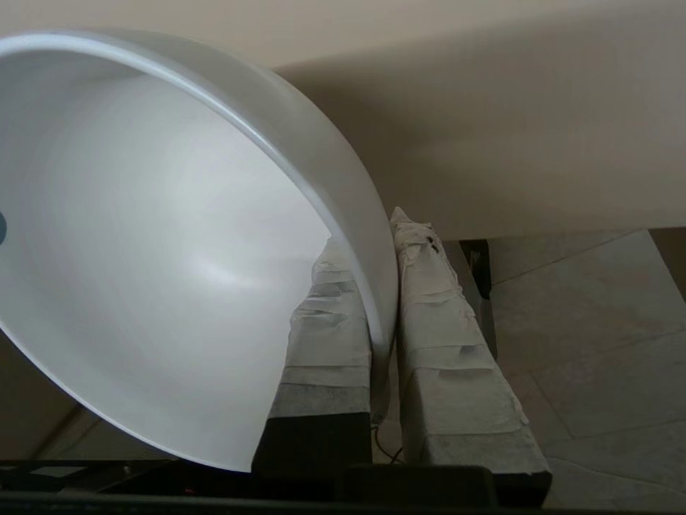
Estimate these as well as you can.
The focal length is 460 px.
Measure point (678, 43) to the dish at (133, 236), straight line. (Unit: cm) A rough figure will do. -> Approximately 20cm
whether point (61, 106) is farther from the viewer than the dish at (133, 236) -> Nope
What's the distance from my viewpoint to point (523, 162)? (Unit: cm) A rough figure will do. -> Approximately 16cm
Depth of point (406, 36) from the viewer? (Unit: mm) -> Approximately 147mm
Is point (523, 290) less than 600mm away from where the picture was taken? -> Nope
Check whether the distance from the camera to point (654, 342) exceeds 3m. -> Nope
